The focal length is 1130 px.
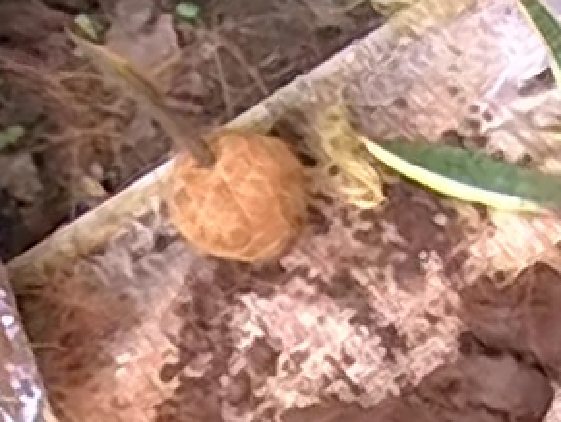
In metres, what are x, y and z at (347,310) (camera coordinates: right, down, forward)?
(0.042, 0.062, 0.709)

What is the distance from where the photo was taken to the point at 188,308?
724 mm

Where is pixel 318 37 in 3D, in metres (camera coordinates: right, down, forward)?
(0.026, -0.122, 0.798)

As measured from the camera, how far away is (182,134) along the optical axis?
65.6 centimetres

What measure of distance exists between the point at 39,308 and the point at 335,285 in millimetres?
181

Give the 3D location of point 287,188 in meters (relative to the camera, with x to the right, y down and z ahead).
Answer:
(0.004, -0.013, 0.684)

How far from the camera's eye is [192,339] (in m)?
0.71

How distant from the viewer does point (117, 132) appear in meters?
0.79

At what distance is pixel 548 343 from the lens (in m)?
0.66

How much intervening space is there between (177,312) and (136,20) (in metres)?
0.22

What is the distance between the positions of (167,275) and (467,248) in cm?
19.1

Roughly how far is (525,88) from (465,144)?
0.06 m

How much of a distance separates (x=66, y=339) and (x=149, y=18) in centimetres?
24.0

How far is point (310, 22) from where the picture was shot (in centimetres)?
80.5

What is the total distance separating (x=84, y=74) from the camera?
79.7 centimetres

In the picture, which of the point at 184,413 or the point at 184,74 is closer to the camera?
the point at 184,413

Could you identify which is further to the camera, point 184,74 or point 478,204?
point 184,74

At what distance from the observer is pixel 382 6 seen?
30.84 inches

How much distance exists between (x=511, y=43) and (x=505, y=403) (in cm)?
25.6

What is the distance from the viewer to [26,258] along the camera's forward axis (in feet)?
2.42
